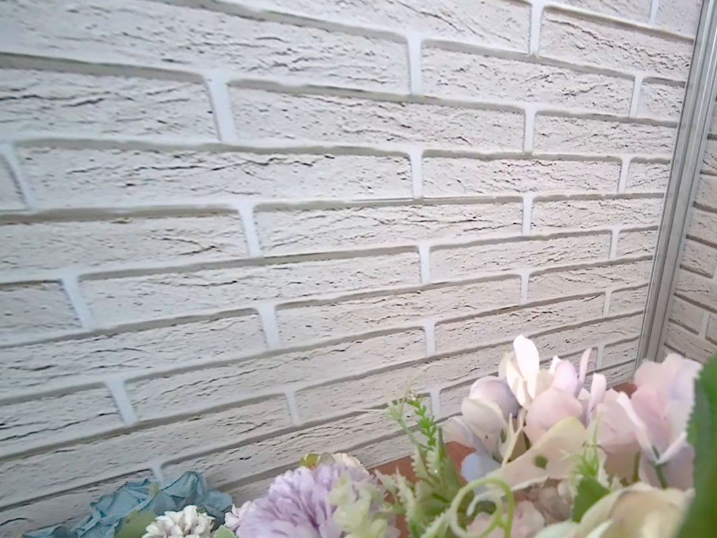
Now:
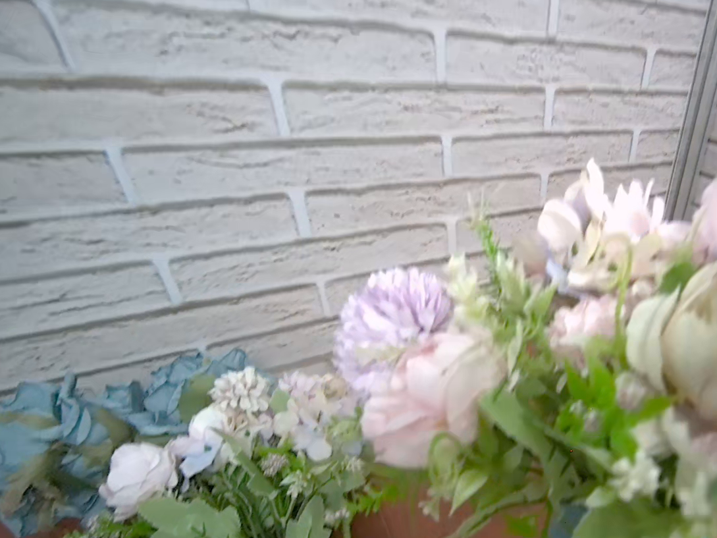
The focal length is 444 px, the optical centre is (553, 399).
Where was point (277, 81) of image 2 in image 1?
[248, 205]
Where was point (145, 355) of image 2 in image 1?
[91, 479]
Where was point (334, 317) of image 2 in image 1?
[303, 425]
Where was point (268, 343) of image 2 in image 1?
[230, 457]
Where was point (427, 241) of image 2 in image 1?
[404, 344]
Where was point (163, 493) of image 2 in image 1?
out of view
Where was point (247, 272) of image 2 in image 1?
[209, 387]
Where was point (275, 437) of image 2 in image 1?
out of view
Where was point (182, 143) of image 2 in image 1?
[145, 267]
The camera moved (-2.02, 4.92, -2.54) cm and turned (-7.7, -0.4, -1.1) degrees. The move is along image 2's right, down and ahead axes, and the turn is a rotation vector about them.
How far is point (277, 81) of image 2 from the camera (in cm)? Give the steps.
In image 1: (248, 205)
Lens distortion: small, but non-square pixels can throw off triangulation
Depth ≈ 41.6 cm
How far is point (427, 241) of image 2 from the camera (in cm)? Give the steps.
In image 1: (404, 344)
Lens distortion: small, but non-square pixels can throw off triangulation
Depth ≈ 58.5 cm
